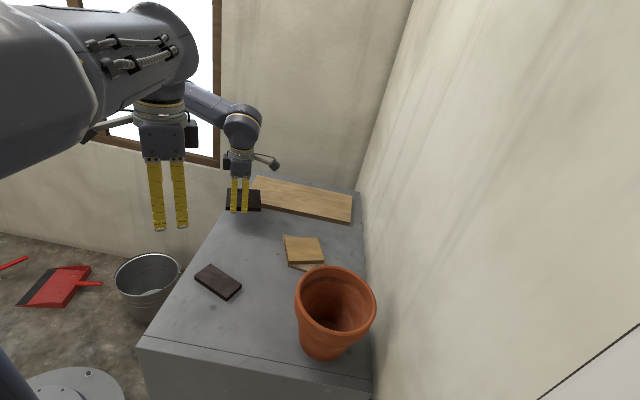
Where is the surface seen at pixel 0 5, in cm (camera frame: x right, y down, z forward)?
(-15.9, -9.7, 14.3)

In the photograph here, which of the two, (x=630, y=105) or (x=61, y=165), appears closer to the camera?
(x=630, y=105)

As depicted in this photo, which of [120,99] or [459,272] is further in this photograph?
[459,272]

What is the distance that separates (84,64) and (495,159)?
377 millimetres

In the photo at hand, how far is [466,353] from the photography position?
30.5 cm

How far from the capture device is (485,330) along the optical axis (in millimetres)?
284

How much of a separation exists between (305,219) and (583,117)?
0.78m

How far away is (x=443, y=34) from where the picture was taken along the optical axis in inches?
23.37

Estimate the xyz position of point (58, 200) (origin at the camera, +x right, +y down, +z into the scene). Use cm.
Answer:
(-142.7, 0.3, 156.6)

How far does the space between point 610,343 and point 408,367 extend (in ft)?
1.00

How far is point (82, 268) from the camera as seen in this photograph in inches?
63.69

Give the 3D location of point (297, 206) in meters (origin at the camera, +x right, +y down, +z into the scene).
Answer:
(-0.076, 0.022, 0.967)

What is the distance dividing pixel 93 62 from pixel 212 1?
1084 millimetres

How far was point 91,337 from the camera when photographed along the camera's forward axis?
135.3cm

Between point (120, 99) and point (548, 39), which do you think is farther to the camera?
point (548, 39)

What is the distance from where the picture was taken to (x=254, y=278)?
2.319 ft

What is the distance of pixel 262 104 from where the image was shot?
1193 millimetres

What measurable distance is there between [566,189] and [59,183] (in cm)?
201.8

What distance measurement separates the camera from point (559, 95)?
25.5 centimetres

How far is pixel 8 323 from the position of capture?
1333 mm

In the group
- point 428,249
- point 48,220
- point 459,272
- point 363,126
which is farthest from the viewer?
point 48,220

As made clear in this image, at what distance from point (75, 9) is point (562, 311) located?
0.42 m

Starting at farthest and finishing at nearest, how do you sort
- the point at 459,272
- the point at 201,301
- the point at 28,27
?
the point at 201,301, the point at 459,272, the point at 28,27
